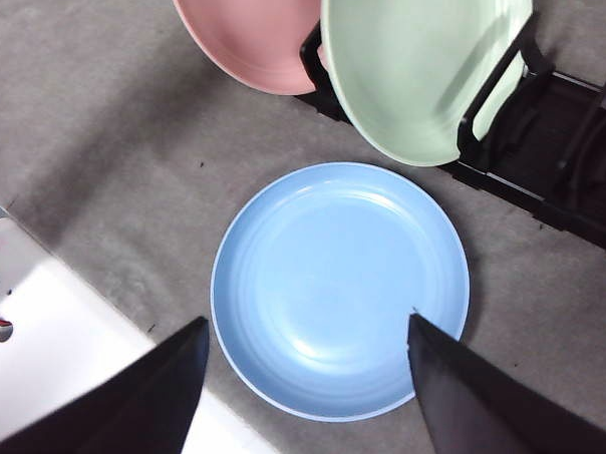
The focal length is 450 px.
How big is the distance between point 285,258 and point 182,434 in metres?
0.28

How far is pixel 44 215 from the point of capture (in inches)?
18.44

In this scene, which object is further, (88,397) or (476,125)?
(476,125)

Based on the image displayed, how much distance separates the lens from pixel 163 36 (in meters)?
0.50

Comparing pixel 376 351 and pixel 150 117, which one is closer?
pixel 376 351

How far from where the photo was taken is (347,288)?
0.36 metres

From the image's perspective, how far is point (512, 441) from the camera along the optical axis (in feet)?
0.23

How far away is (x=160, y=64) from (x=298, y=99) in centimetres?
16.9

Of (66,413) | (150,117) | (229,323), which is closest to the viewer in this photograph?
(66,413)

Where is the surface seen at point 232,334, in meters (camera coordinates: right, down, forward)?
(-0.056, 0.086, 0.363)

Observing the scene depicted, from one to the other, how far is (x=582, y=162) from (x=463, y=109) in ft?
0.31

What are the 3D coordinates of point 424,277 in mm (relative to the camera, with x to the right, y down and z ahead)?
(94, 39, 349)

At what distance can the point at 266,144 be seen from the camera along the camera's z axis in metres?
0.43

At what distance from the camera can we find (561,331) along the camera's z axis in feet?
1.06

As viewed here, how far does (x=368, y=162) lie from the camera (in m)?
0.40

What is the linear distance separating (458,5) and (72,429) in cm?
37.7

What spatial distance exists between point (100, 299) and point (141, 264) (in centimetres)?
4.9

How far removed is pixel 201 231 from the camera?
0.42 metres

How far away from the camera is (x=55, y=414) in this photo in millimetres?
78

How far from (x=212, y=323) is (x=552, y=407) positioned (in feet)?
1.11

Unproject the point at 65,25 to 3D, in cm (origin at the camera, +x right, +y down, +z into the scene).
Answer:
(-28.7, -24.4, 54.9)

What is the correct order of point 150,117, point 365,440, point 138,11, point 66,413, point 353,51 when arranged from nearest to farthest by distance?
point 66,413, point 353,51, point 365,440, point 150,117, point 138,11

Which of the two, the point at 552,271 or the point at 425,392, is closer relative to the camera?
the point at 425,392
